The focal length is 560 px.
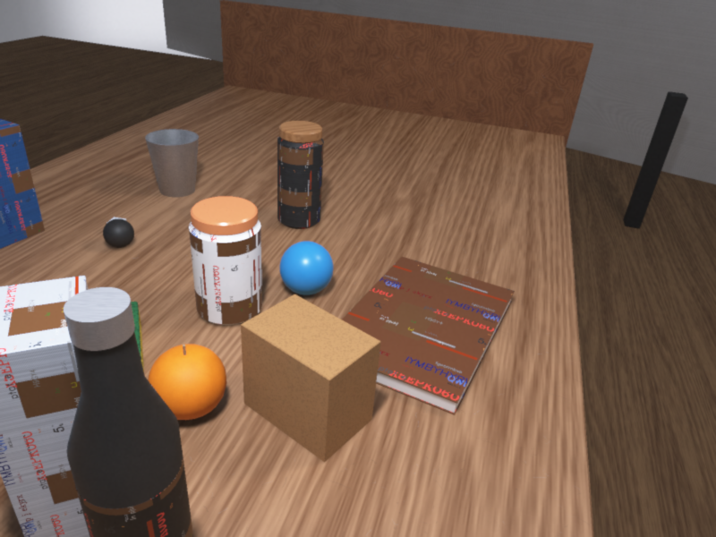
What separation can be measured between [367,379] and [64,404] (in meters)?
0.241

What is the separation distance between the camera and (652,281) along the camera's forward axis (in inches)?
90.66

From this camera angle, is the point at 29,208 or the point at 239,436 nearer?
the point at 239,436

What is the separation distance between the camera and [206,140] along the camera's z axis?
1.172 meters

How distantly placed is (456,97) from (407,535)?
1.190 m

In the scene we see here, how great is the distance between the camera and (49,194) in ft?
2.943

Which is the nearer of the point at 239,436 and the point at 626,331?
the point at 239,436

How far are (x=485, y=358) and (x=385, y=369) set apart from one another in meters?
0.126

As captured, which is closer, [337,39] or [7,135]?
[7,135]

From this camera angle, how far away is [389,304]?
670 millimetres

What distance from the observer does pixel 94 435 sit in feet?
0.954

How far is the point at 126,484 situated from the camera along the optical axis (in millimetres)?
300

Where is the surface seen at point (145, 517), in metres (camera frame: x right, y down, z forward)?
(-0.121, 0.142, 0.318)

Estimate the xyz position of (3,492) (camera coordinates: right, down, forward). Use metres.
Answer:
(-0.278, 0.176, 0.438)

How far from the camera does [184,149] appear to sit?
0.879 m

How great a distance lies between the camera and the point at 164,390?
0.480 meters

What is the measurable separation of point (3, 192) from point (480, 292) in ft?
2.061

